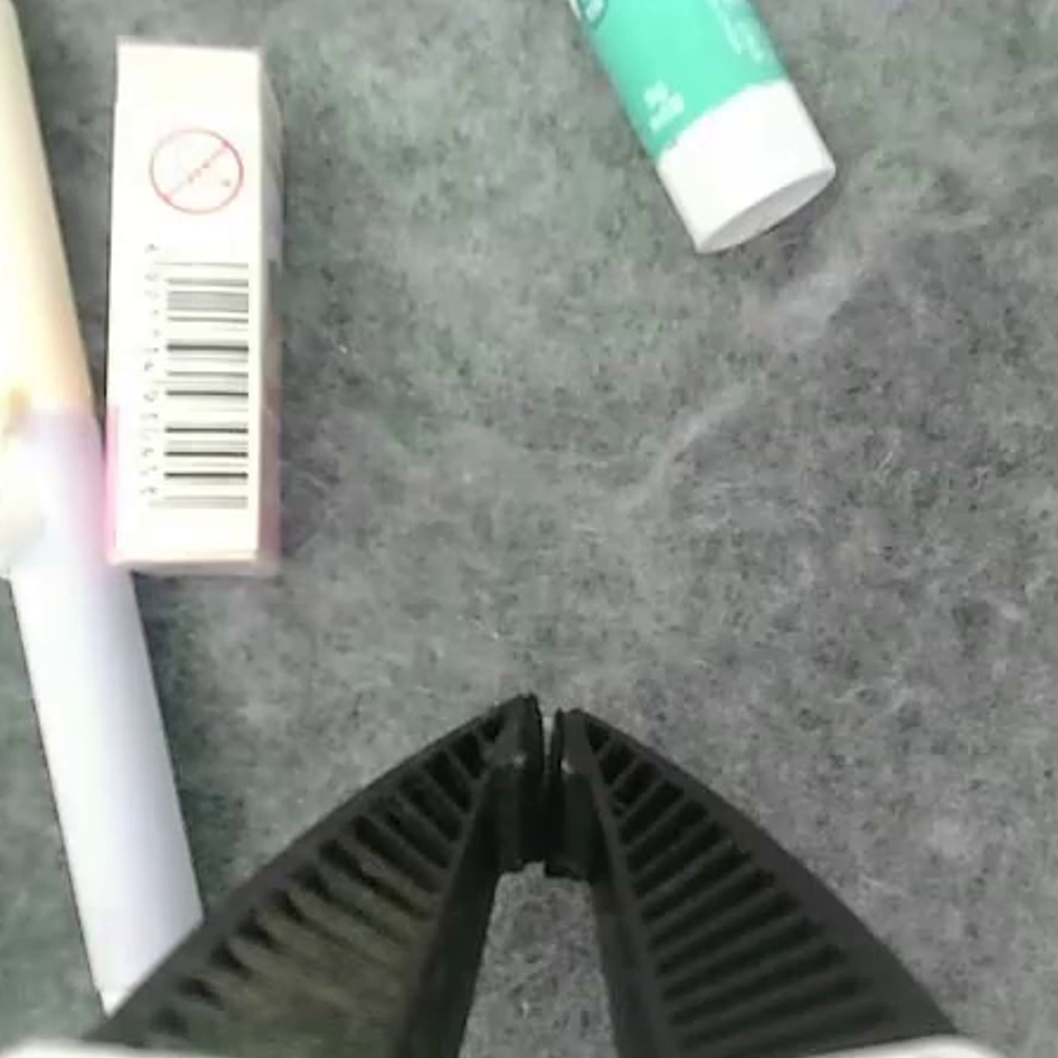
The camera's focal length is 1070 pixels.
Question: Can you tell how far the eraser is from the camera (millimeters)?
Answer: 138 mm.

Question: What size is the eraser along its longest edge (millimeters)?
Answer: 68 mm.

